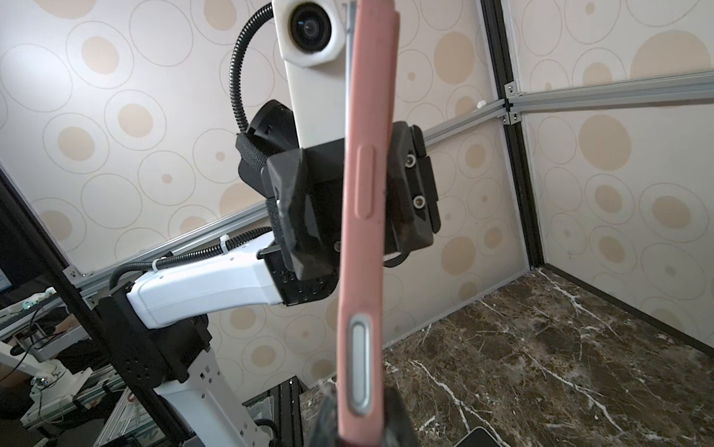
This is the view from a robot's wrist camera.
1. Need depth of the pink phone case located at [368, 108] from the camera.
I'd estimate 8.4 cm.
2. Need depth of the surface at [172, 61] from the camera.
I'd estimate 61.9 cm.
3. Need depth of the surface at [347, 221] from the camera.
I'd estimate 8.4 cm.
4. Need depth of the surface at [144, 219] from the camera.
I'd estimate 67.5 cm.
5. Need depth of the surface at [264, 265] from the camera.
I'd estimate 30.1 cm.
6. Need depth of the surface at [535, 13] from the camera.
I'd estimate 64.4 cm.
